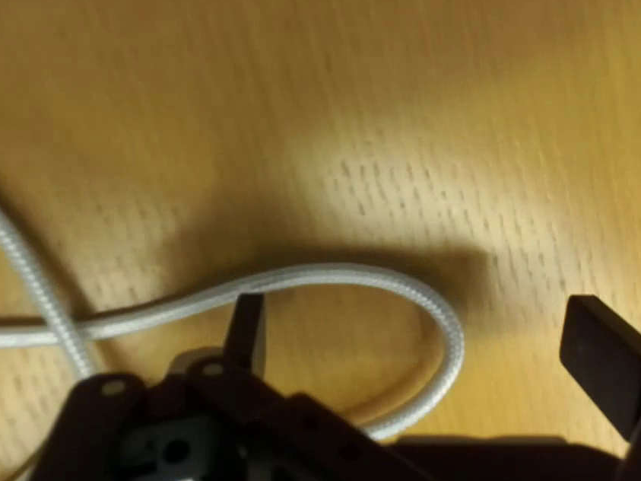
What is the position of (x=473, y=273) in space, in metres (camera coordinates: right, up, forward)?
(0.050, -0.011, 0.183)

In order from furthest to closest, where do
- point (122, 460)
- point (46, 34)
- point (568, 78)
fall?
1. point (568, 78)
2. point (46, 34)
3. point (122, 460)

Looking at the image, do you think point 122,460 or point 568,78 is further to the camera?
point 568,78

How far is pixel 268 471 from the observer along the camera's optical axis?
0.307 feet

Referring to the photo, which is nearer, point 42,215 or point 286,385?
point 42,215

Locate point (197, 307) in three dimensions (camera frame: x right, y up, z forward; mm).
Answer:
(-37, -20, 168)

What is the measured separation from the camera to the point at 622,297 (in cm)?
19.5

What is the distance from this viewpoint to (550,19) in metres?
0.169

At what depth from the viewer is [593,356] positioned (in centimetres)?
14.4

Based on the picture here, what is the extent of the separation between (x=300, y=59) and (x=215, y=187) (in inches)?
1.75

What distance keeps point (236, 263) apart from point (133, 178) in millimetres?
39

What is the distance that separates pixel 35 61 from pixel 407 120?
0.106m

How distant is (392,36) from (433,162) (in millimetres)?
39

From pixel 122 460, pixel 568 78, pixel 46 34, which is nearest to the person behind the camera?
pixel 122 460

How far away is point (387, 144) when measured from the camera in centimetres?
16.9

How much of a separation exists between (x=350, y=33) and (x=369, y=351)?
9.9cm

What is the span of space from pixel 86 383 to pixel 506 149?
13.7 centimetres

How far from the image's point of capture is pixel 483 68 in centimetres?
16.9

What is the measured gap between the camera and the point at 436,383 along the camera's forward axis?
0.185 metres

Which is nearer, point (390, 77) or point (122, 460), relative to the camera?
point (122, 460)

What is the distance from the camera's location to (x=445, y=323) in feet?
0.596

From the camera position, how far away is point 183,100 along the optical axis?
0.515 ft

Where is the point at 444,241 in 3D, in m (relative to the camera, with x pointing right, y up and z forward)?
(0.040, 0.000, 0.179)
